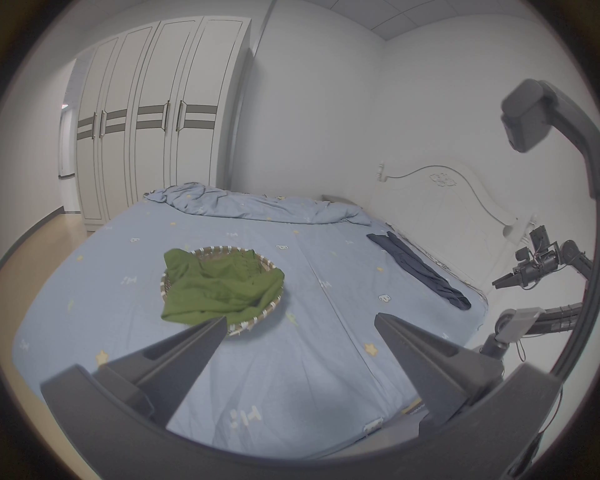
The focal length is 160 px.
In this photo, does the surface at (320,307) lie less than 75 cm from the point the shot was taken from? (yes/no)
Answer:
yes
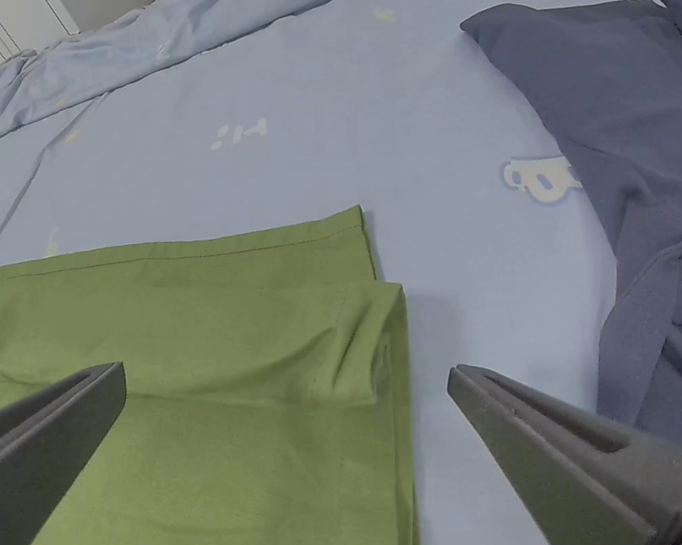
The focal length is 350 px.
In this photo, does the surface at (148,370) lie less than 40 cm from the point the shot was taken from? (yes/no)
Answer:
yes
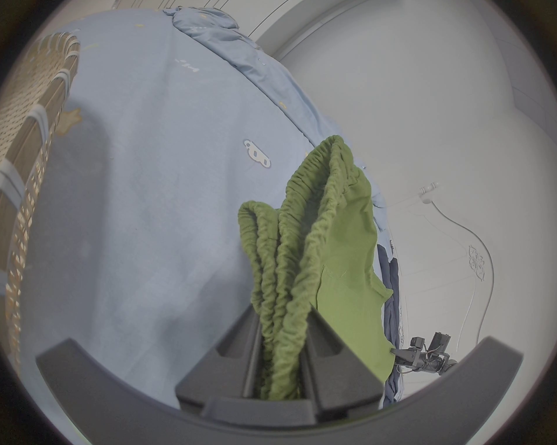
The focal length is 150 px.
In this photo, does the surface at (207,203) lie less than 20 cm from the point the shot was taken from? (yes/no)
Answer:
yes
